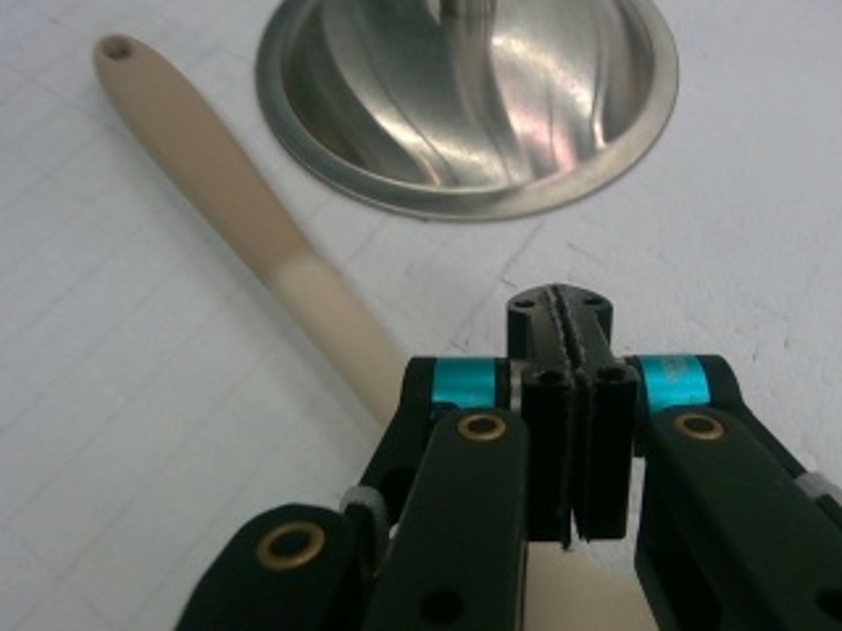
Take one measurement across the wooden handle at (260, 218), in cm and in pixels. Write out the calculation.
Physical span ≈ 1.8 cm
Endpoints: (230, 243), (279, 203)
Apparent span = sqrt((279 - 230)^2 + (243 - 203)^2) = 63 px
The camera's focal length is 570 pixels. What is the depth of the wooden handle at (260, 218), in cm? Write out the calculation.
Depth = focal length * physical span / apparent span = 570 * 1.8 / 63 = 16.3 cm
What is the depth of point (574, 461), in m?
0.077
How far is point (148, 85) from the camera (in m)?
0.183
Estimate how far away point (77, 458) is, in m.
0.139
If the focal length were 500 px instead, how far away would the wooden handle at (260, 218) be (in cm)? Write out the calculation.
Depth = focal length * physical span / apparent span = 500 * 1.8 / 63 = 14.3 cm
